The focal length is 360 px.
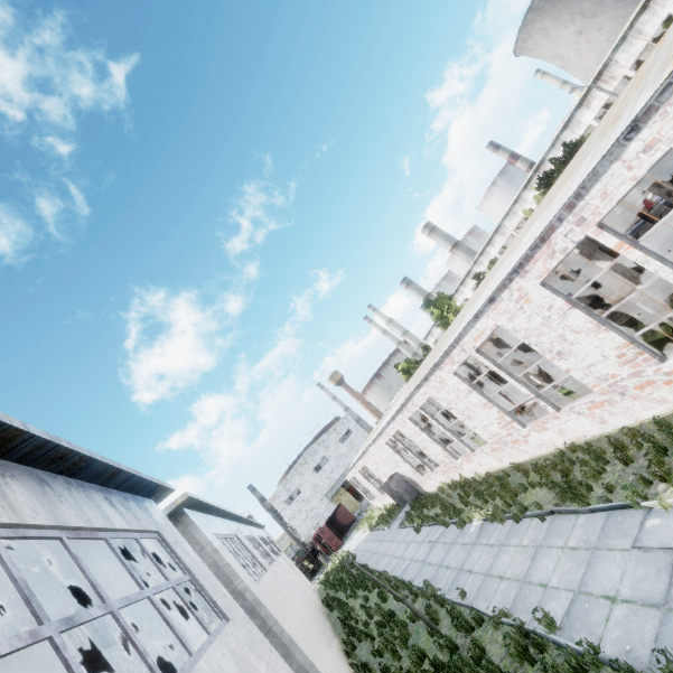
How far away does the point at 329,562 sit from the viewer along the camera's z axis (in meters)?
42.2

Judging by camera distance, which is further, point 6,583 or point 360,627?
point 360,627

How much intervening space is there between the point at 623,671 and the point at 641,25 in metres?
41.0

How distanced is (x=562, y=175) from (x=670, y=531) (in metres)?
10.3

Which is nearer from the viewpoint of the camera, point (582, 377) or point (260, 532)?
point (582, 377)

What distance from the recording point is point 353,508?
5594cm

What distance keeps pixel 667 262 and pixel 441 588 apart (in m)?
12.1

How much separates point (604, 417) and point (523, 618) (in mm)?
5768

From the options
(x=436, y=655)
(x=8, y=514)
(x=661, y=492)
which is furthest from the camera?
(x=436, y=655)

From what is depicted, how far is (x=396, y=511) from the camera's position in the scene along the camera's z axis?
1162 inches

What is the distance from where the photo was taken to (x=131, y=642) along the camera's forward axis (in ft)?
12.0

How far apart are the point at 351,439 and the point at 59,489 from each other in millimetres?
59482

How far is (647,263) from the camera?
7210mm

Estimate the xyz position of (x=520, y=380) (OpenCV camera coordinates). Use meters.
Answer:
(6.07, 1.43, 11.96)

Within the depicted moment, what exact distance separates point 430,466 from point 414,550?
5.03 meters

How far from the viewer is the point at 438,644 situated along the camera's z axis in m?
10.1

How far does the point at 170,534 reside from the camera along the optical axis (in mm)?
7510

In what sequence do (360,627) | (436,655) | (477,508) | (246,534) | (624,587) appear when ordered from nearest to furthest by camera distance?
1. (624,587)
2. (436,655)
3. (477,508)
4. (360,627)
5. (246,534)

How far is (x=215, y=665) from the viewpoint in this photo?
462 cm

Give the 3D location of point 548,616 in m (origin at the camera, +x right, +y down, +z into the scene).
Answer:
(4.22, 5.57, 7.30)

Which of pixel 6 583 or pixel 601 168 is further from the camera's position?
pixel 601 168

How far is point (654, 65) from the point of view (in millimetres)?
7233

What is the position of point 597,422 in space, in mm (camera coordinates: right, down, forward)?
(7714, 2536, 10750)
